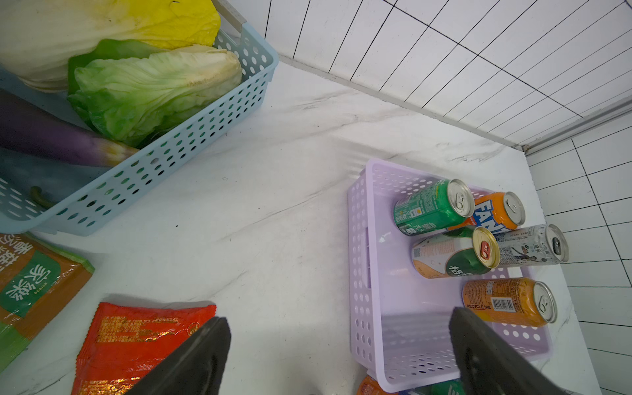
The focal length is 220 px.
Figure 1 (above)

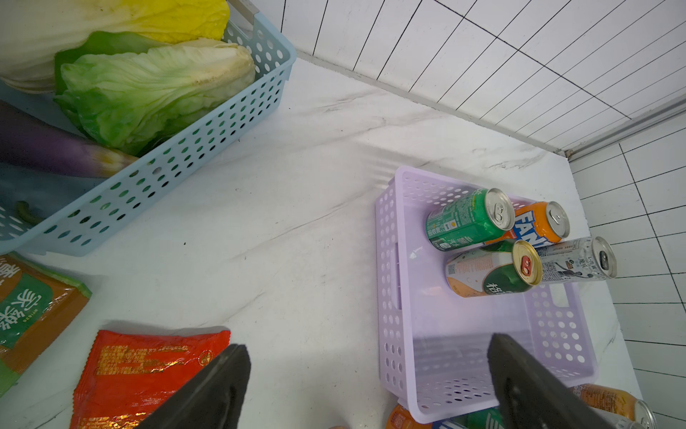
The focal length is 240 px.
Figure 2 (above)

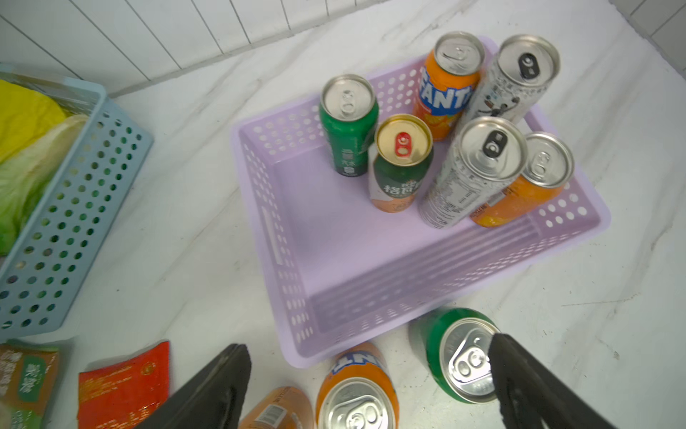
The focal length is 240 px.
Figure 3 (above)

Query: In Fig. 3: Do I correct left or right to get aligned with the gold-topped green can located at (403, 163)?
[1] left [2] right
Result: [2]
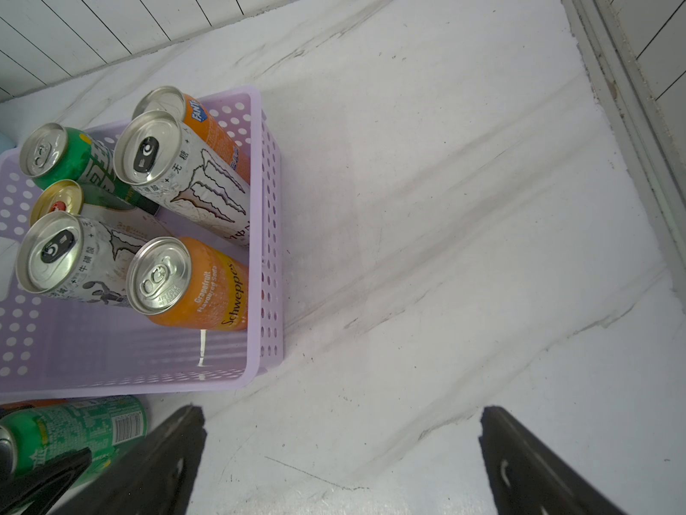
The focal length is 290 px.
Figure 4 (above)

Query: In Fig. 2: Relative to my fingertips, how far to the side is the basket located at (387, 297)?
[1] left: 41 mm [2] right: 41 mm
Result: [2]
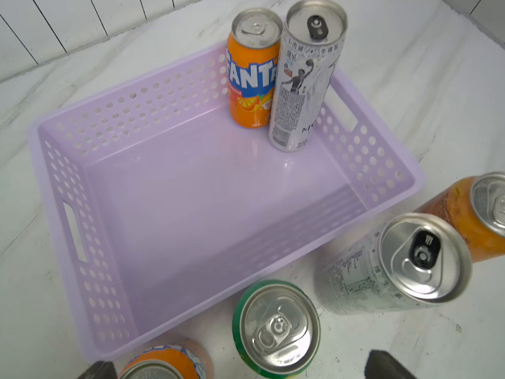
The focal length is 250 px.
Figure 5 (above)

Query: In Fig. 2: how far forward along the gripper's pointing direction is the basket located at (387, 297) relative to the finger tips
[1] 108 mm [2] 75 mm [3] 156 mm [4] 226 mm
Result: [3]
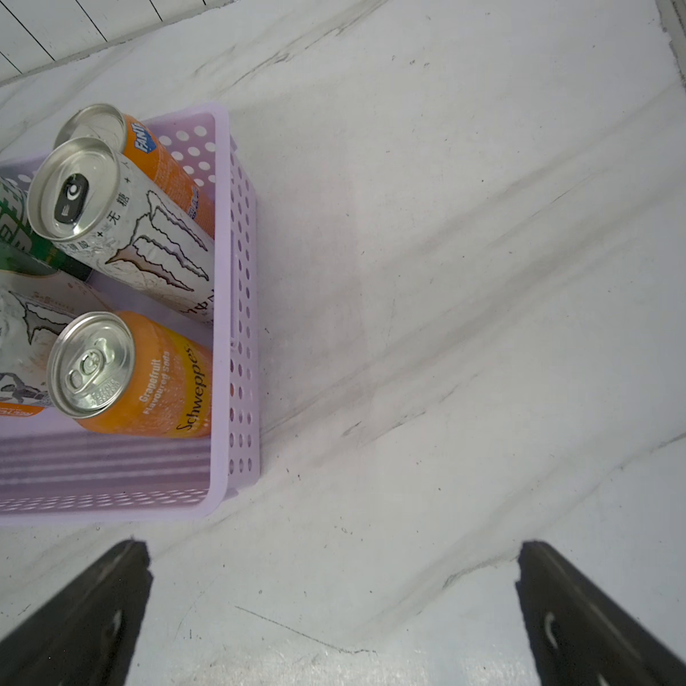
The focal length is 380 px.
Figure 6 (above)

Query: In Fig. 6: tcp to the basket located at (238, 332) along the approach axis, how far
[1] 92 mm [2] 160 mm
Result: [2]
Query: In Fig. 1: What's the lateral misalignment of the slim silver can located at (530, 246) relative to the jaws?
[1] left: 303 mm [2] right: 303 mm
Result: [2]
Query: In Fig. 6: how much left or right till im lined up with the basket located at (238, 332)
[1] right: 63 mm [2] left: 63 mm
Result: [2]
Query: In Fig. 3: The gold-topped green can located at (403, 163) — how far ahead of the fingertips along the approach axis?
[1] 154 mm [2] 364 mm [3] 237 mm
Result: [1]
